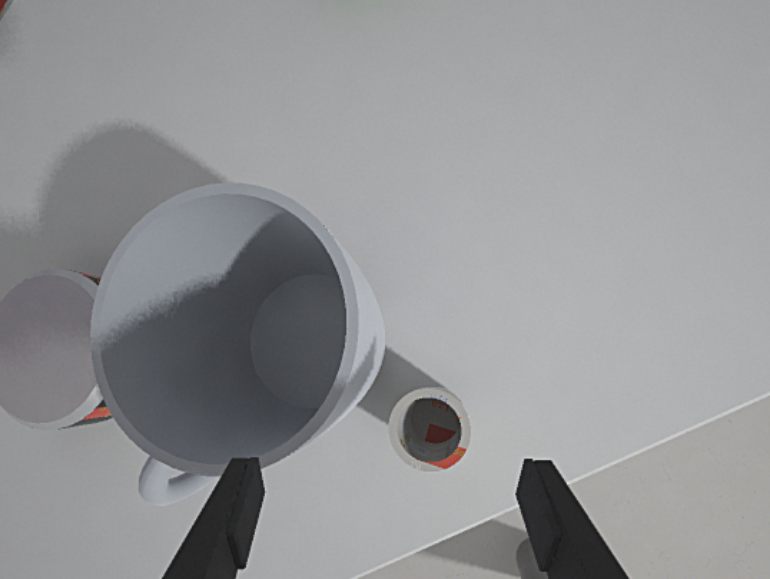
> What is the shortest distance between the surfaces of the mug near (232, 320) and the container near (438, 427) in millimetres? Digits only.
13
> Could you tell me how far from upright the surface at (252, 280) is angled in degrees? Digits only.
8
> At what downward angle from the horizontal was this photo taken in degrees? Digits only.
76
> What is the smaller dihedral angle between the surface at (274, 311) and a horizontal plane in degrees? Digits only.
0
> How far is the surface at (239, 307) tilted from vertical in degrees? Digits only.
8
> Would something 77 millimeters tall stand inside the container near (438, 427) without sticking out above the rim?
No.
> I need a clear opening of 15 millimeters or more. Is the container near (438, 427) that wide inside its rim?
Yes.
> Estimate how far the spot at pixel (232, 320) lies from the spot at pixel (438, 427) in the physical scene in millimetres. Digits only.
116
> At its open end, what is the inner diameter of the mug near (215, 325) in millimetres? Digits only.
87
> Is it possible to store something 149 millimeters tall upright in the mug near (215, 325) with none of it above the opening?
No.
